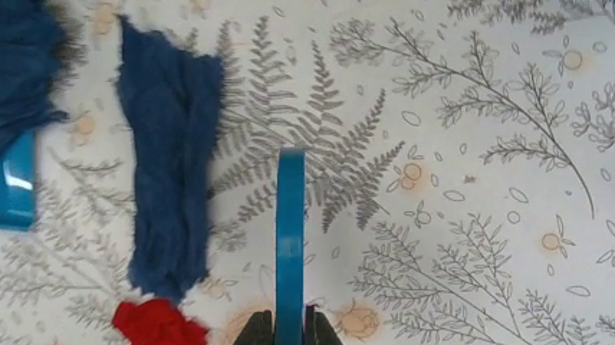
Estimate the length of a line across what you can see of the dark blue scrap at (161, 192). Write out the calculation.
True size ≈ 13.1 cm
Edge pixels: (155, 294), (171, 45)
Size in the image = √((171 - 155)² + (294 - 45)²) = 250 px
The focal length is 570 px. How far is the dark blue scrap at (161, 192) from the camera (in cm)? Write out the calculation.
Depth = focal length × true size / size in the image = 570 × 13.1 / 250 = 29.9 cm
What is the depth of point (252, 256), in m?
0.304
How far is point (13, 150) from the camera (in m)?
0.309
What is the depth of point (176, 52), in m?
0.291
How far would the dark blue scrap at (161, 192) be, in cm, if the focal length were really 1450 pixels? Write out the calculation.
Depth = focal length × true size / size in the image = 1450 × 13.1 / 250 = 76.0 cm
